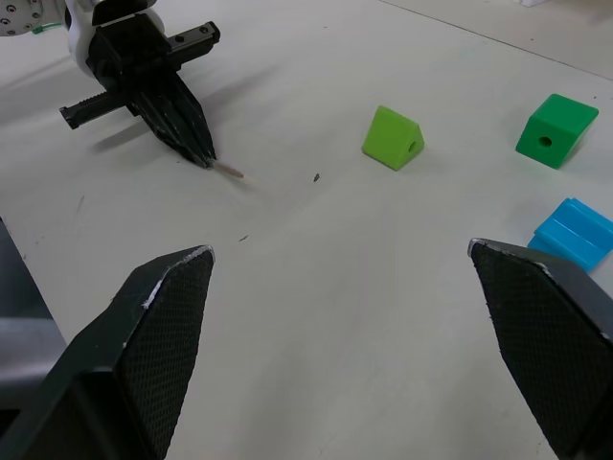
Depth estimate for the spot at x=522, y=213, please.
A. 4.5 in
B. 8.2 in
C. 2.5 in
D. 1.4 in
B
Could you estimate how much farther the spot at x=297, y=248 is from the camera than the spot at x=376, y=425?
A. 2.3 in
B. 1.0 in
C. 1.5 in
A
Is the spot at x=31, y=120 at a shallower depth than the spot at x=533, y=386?
A. Yes
B. No
B
Of the two, the spot at x=283, y=136 and the spot at x=178, y=399, which is closest to the camera?
A. the spot at x=283, y=136
B. the spot at x=178, y=399
B
